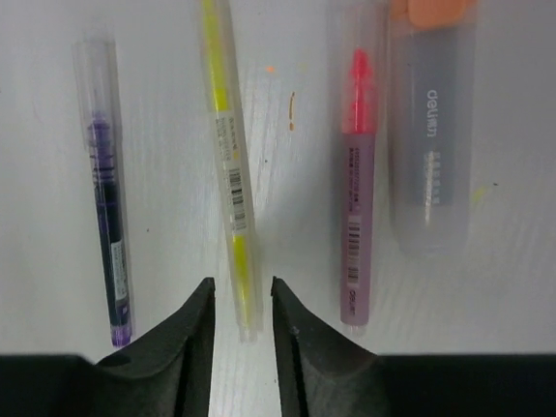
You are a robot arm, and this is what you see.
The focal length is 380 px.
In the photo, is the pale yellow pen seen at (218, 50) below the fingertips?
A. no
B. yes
A. no
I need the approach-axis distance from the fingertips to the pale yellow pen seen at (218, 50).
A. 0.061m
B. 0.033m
A. 0.061m
